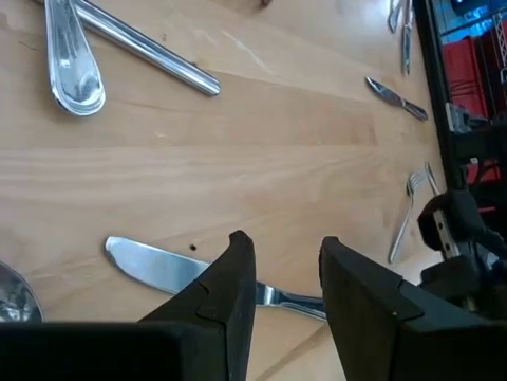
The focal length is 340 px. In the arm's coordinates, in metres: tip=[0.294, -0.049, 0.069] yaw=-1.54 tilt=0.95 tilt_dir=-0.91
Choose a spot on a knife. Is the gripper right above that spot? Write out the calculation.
Knife: at (162, 269)
Spot straight below the gripper: (142, 251)
Gap right in the image ≈ 0.011 m
Gap up in the image ≈ -0.008 m
Image right, in the arm's axes = (cos(yaw), sin(yaw)) = (cos(-1.54), sin(-1.54)) = (0.031, -1.000)
Image up, in the arm's axes = (-sin(yaw), cos(yaw)) = (1.000, 0.031)
Move = gap right × image right + gap up × image up = 0.011 × (0.031, -1.000) + (-0.008) × (1.000, 0.031) = (-0.008, -0.011) m
Goal = tip + move = (0.294, -0.049) + (-0.008, -0.011) = (0.286, -0.060) m
Distance to move = √((-0.008)² + (-0.011)²) = 0.014 m
Lined up (within 0.02 m)? 0.014 < 0.02, so yes
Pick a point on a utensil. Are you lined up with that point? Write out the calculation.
Utensil: at (77, 88)
Spot straight below the gripper: (142, 251)
Gap right in the image ≈ -0.036 m
Gap up in the image ≈ 0.070 m
Image right, in the arm's axes = (cos(yaw), sin(yaw)) = (cos(-1.54), sin(-1.54)) = (0.031, -1.000)
Image up, in the arm's axes = (-sin(yaw), cos(yaw)) = (1.000, 0.031)
Move = gap right × image right + gap up × image up = -0.036 × (0.031, -1.000) + 0.070 × (1.000, 0.031) = (0.069, 0.038) m
Goal = tip + move = (0.294, -0.049) + (0.069, 0.038) = (0.363, -0.011) m
Distance to move = √(0.069² + 0.038²) = 0.079 m
Lined up (within 0.02 m)? 0.079 ≥ 0.02, so no
